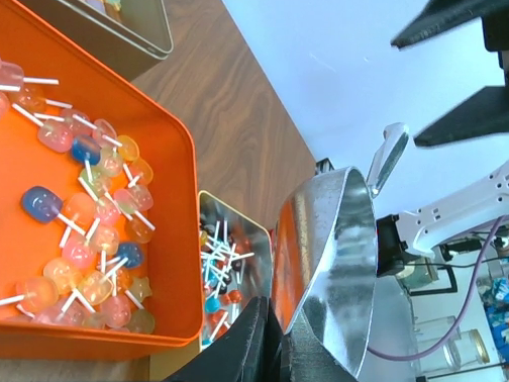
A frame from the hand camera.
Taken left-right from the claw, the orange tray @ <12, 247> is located 161 mm left.
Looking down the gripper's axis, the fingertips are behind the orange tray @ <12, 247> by 71 mm.
